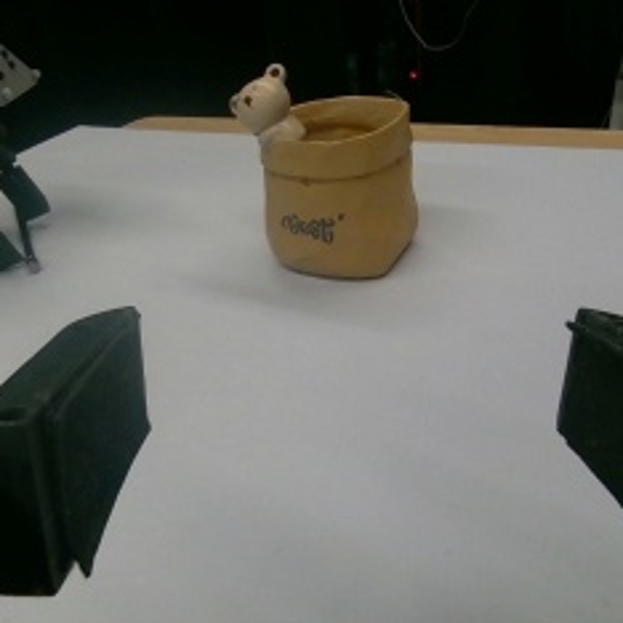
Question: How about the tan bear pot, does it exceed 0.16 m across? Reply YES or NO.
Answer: NO

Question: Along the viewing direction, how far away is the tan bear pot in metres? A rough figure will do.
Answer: 0.28

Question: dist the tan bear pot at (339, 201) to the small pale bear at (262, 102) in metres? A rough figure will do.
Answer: 0.06

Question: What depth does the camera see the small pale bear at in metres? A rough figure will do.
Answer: 0.27

